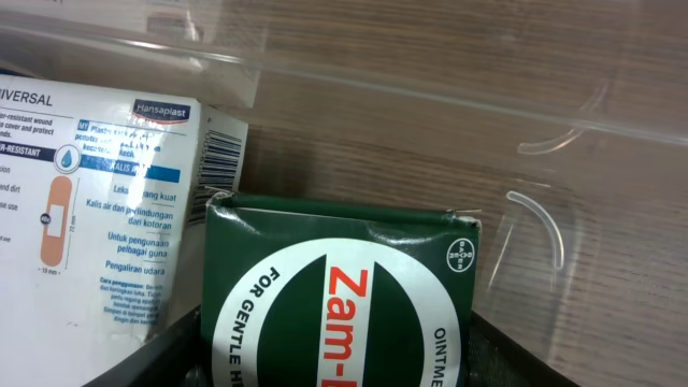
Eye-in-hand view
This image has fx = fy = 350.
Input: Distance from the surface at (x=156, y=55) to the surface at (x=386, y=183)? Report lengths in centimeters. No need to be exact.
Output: Best guess: 10 cm.
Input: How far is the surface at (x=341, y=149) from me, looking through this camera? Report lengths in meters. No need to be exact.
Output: Depth: 0.13 m.
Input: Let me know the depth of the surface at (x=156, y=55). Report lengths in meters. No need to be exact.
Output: The camera is 0.14 m from the surface at (x=156, y=55).
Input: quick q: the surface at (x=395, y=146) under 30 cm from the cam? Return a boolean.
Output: true
